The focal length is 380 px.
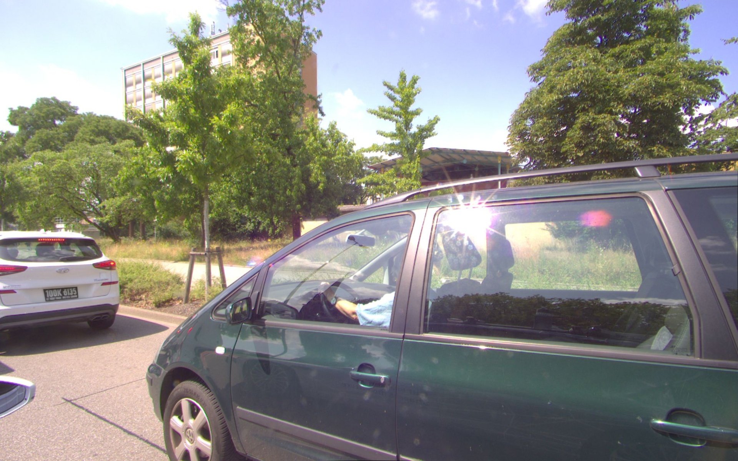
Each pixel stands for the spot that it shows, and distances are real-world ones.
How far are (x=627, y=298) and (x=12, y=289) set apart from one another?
22.7 ft

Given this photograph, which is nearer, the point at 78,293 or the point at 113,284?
the point at 78,293

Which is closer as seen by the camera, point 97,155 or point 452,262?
point 452,262

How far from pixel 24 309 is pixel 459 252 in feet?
20.2

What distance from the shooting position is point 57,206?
93.3 feet

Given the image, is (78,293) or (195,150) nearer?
(78,293)

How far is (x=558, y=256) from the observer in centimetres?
140

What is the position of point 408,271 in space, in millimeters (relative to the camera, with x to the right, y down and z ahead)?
(215, 177, 2083)

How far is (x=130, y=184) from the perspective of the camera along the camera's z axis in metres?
17.5

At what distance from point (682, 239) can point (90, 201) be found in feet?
111

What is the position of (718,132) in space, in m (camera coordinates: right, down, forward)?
(14.81, -4.27, 16.01)

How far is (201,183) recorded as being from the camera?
24.4 feet

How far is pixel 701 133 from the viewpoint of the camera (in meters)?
16.9

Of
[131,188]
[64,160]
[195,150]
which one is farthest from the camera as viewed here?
[64,160]

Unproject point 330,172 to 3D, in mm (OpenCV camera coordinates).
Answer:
(-2357, -3770, 22676)

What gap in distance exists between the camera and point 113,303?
607cm

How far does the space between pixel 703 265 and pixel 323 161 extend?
16.8 m

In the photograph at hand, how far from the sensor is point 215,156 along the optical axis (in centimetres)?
743

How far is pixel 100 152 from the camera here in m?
27.0

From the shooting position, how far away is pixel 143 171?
57.7 ft

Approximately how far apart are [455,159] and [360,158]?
33385 mm

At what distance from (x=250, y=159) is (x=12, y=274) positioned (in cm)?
463

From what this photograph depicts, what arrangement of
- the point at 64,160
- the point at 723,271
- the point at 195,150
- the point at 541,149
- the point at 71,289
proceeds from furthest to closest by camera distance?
the point at 64,160, the point at 541,149, the point at 195,150, the point at 71,289, the point at 723,271
